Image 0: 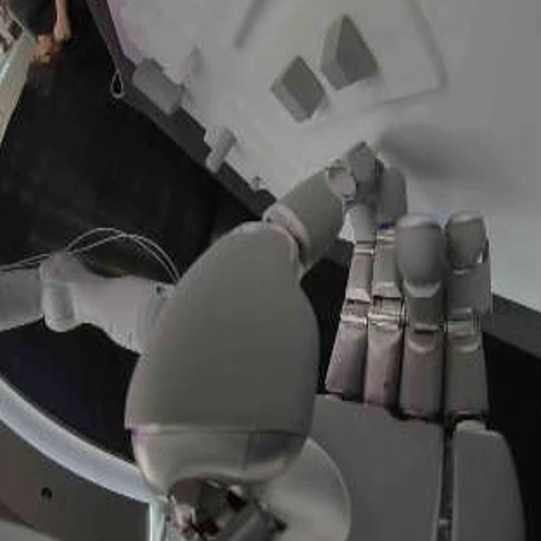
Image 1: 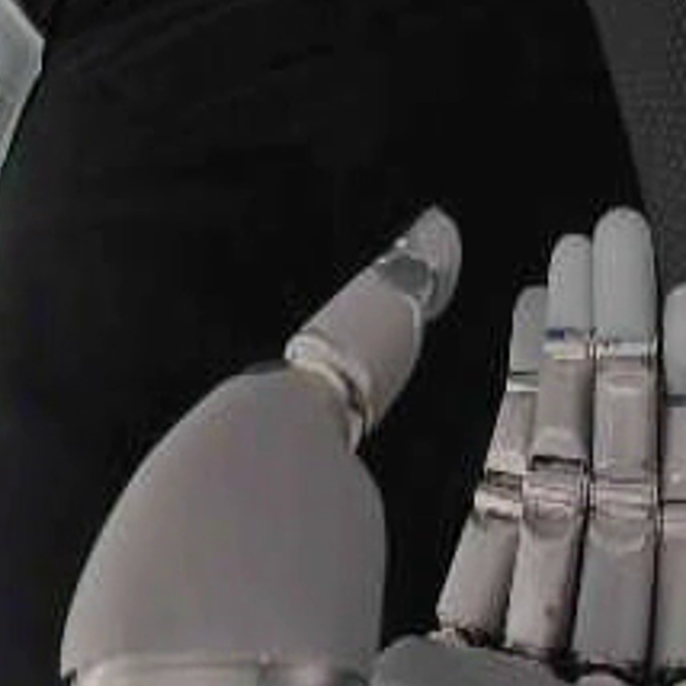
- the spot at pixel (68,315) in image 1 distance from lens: 964 millimetres
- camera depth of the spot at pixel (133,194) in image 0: 603 millimetres
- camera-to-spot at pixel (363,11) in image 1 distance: 878 millimetres
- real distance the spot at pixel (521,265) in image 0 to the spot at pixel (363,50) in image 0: 141 millimetres
